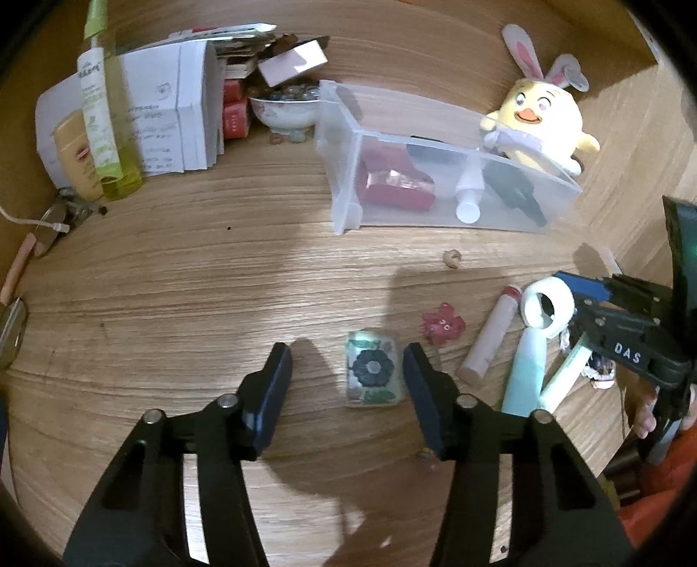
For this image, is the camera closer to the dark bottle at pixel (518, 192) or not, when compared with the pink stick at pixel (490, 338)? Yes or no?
no
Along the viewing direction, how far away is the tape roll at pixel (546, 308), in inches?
5.8
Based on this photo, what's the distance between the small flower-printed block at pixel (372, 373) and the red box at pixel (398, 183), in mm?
118
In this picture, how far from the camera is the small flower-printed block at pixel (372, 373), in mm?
118
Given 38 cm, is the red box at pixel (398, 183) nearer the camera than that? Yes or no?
yes
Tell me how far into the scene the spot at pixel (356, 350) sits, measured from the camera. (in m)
0.124
